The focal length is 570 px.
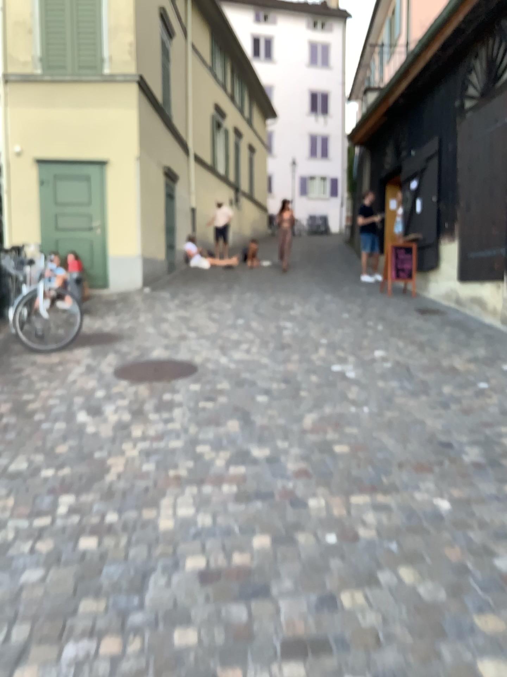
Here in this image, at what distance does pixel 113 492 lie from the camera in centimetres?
286

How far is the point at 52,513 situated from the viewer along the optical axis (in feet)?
8.73

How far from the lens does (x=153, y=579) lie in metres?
2.16

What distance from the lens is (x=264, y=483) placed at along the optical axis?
2.94 m

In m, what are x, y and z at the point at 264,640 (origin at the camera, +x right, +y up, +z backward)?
(0.04, -1.00, -1.85)

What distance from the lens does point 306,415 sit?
13.2 ft

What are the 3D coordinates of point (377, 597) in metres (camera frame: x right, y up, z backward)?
(0.45, -0.96, -2.06)

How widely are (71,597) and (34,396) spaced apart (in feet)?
8.40

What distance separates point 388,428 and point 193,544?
71.4 inches

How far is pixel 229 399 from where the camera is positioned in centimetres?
438

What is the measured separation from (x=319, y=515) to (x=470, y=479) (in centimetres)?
94

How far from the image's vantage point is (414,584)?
2.14 m

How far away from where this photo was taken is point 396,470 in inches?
123

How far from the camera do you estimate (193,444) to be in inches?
137

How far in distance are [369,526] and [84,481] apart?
1465 mm

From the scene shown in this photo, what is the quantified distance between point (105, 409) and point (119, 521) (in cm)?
161

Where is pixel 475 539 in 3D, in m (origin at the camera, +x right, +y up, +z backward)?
(0.95, -0.89, -2.44)
